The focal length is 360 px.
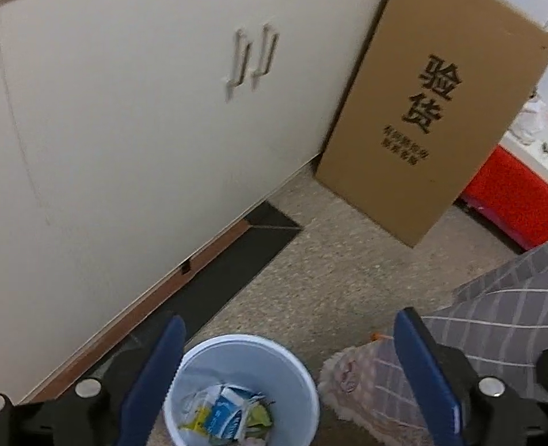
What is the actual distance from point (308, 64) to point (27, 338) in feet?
2.534

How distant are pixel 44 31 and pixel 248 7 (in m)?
0.307

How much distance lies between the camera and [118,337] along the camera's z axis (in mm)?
758

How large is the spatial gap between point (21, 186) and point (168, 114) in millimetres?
232

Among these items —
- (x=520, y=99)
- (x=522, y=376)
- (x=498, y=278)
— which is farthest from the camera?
(x=520, y=99)

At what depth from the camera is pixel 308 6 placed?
22.17 inches

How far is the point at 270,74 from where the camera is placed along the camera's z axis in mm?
627

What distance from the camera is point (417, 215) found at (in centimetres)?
108.0

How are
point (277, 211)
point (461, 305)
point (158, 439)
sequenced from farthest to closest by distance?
point (277, 211), point (158, 439), point (461, 305)

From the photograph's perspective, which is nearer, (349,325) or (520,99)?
(520,99)

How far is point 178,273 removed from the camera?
0.870 m

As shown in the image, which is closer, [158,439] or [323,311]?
[158,439]

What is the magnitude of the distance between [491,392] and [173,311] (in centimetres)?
85.3

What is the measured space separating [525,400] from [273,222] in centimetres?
102.9

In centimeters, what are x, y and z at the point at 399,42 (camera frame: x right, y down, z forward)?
(32.7, -47.8, 80.8)

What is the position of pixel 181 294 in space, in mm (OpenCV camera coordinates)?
(-238, 182, 879)

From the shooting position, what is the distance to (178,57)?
16.39 inches

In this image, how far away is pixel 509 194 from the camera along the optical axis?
3.786 ft

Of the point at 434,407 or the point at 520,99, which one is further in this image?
the point at 520,99

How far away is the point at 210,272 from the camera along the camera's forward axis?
937 millimetres

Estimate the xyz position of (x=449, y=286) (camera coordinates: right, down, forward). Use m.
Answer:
(0.593, 0.216, 1.085)

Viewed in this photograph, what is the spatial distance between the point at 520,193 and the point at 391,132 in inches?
25.06

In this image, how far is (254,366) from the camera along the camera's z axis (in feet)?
2.092
